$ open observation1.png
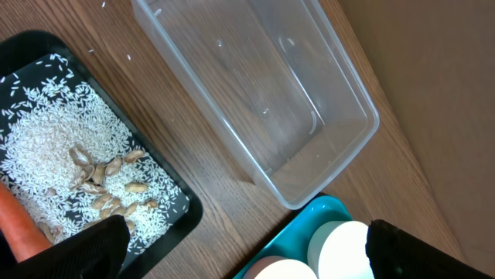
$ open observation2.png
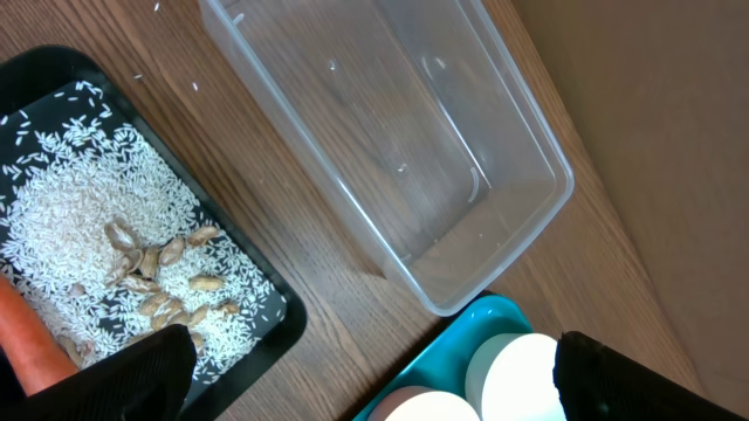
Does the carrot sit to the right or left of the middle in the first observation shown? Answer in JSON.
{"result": "left"}
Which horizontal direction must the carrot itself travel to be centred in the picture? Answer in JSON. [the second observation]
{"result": "right"}
